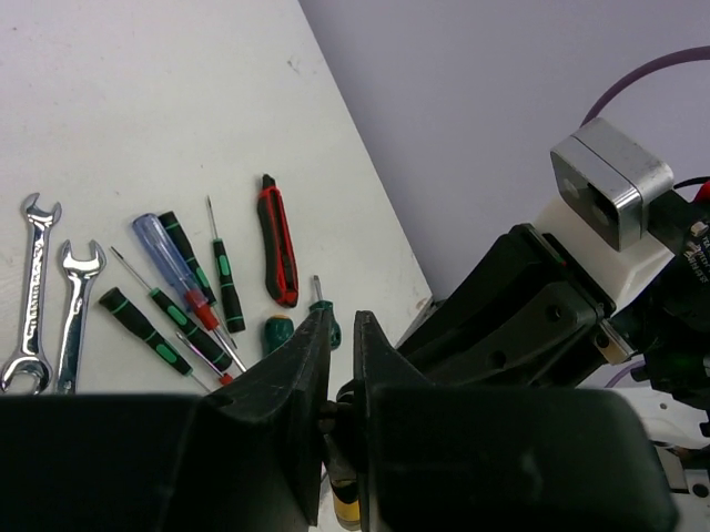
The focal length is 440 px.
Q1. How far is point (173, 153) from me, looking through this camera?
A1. about 434 mm

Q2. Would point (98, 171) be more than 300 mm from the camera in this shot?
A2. yes

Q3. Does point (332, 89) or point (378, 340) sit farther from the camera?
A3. point (332, 89)

